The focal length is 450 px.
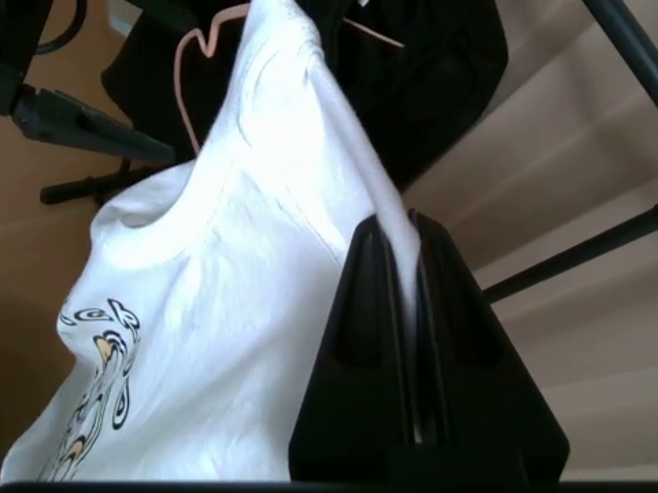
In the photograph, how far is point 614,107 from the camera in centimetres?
54.1

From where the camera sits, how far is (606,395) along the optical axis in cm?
70.1

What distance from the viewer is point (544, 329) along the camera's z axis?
2.482 ft

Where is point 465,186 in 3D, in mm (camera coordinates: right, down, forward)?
(254, -110, 798)

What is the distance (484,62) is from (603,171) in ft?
0.776

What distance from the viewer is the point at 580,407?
750mm

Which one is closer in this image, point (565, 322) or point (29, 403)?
point (565, 322)

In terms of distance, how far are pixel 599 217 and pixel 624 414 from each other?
34.4 centimetres

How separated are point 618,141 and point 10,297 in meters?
1.283

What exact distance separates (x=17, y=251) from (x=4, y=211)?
111mm

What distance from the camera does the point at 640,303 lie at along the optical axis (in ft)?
1.968

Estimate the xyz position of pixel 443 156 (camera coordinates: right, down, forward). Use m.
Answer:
(0.213, -0.166, 0.799)

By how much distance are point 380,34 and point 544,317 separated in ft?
1.773

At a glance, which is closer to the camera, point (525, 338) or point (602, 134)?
point (602, 134)

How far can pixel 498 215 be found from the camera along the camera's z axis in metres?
0.754

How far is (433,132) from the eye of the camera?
753 millimetres

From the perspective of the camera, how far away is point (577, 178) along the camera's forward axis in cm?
61.8

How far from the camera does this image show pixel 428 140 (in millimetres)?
764

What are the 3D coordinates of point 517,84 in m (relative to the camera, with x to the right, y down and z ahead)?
(0.288, -0.247, 0.646)

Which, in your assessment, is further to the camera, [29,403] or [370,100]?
[29,403]

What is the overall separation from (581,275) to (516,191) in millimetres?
172
